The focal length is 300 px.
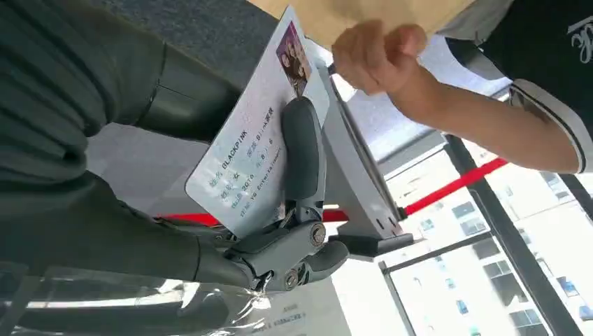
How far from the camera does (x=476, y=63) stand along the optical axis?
82.8 cm

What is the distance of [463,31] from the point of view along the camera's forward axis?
2.510ft

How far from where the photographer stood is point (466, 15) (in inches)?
28.44

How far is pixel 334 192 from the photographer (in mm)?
1270

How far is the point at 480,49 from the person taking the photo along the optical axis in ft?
2.628

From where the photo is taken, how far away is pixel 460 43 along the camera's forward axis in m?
0.813

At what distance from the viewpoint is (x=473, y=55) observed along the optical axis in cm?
81.2

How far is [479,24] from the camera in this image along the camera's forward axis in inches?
28.90

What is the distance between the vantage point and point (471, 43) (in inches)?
31.50
